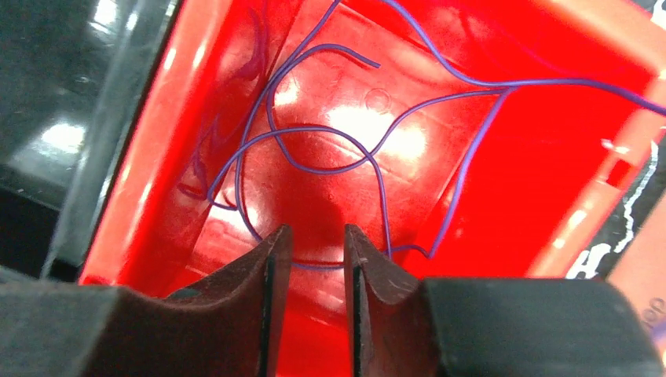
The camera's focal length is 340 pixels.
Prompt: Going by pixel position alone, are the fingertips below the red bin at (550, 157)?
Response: yes

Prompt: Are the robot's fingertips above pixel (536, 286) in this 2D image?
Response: yes

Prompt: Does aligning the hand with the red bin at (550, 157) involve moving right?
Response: yes

